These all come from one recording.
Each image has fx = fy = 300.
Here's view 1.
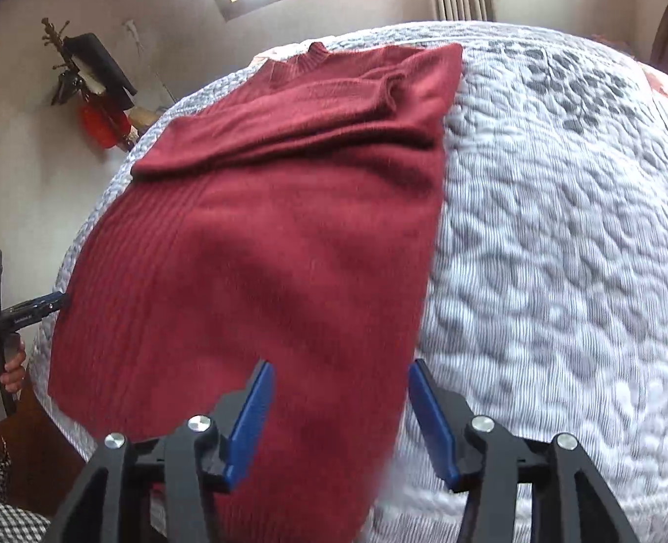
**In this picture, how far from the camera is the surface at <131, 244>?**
approx. 0.316 m

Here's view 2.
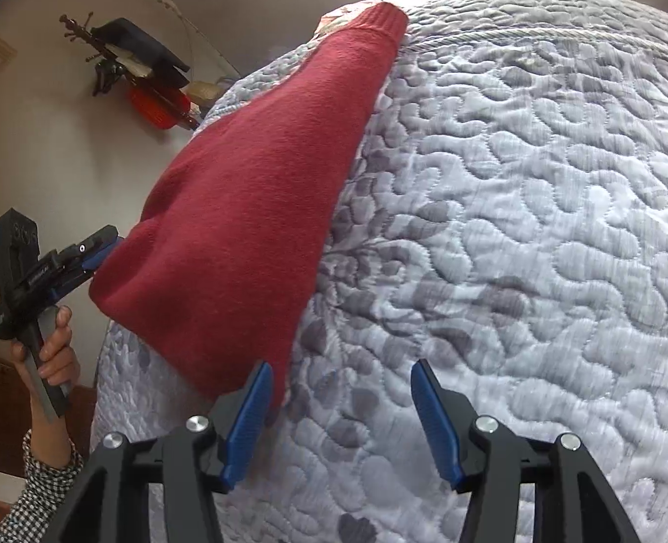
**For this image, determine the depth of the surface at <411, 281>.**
approx. 0.152 m

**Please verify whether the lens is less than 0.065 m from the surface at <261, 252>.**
no

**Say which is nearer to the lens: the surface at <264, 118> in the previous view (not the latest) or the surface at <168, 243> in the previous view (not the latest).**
the surface at <168, 243> in the previous view (not the latest)

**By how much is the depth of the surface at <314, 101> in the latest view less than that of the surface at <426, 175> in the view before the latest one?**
0.030 m

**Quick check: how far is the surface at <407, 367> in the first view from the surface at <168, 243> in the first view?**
approx. 0.268 m

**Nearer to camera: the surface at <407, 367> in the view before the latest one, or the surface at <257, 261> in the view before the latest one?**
the surface at <407, 367> in the view before the latest one

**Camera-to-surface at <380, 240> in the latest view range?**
approx. 0.173 m

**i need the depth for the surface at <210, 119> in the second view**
approx. 0.448 m

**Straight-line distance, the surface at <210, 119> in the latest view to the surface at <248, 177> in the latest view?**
approx. 0.391 m

